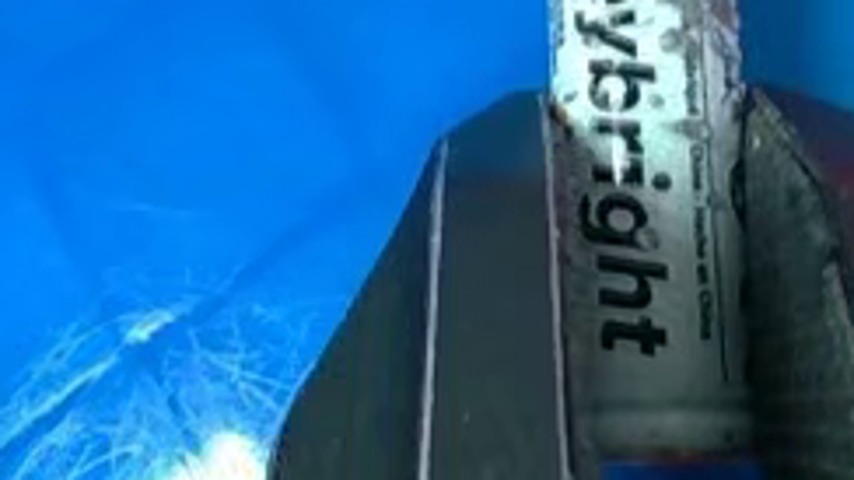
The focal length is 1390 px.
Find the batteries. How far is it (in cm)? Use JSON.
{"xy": [645, 113], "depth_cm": 9.6}
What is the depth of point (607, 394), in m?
0.088
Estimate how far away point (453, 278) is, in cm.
7.6
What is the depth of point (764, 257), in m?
0.088
